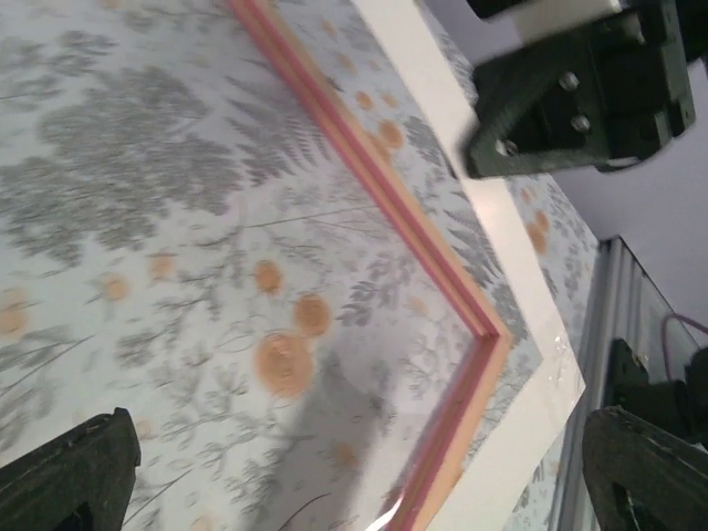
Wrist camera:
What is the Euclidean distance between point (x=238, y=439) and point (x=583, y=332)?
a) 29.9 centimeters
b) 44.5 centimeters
b) 44.5 centimeters
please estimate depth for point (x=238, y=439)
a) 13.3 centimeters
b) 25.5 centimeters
b) 25.5 centimeters
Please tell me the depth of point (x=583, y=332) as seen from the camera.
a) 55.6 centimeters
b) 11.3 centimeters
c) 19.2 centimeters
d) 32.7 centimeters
a) 55.6 centimeters
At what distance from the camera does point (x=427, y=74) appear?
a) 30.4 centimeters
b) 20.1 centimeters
b) 20.1 centimeters
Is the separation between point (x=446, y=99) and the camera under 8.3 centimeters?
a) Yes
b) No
b) No
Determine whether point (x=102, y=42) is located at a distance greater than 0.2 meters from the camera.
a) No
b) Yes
b) Yes
